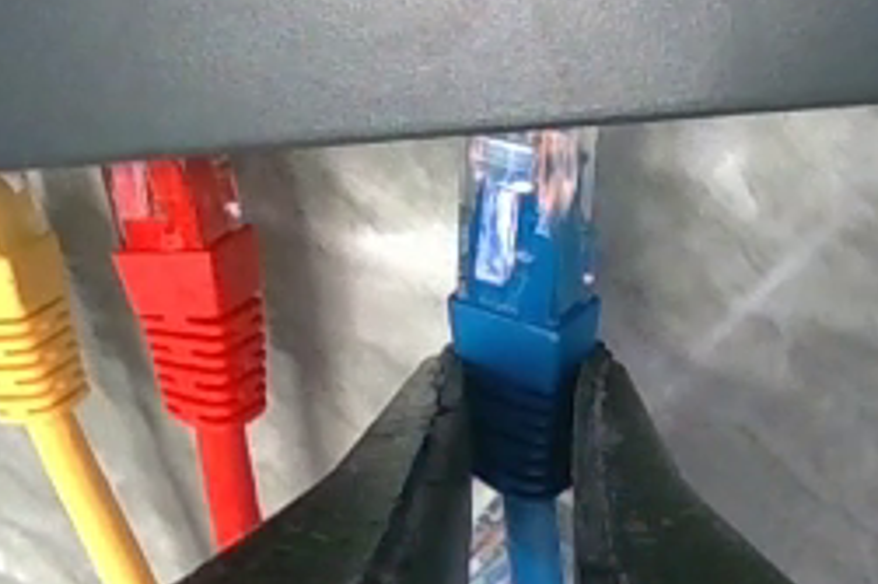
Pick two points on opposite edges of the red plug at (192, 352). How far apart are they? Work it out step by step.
Actual size ≈ 1.2 cm
Endpoints: (152, 357), (263, 344)
Size in the image = sqrt((263 - 152)^2 + (357 - 344)^2) = 112 px
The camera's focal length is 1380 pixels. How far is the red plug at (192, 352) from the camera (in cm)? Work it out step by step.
Depth = focal length * actual size / size in the image = 1380 * 1.2 / 112 = 14.8 cm
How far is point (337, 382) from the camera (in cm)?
16.9
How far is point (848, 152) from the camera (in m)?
0.14
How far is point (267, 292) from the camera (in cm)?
16.8
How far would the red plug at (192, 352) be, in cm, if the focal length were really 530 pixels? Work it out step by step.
Depth = focal length * actual size / size in the image = 530 * 1.2 / 112 = 5.7 cm
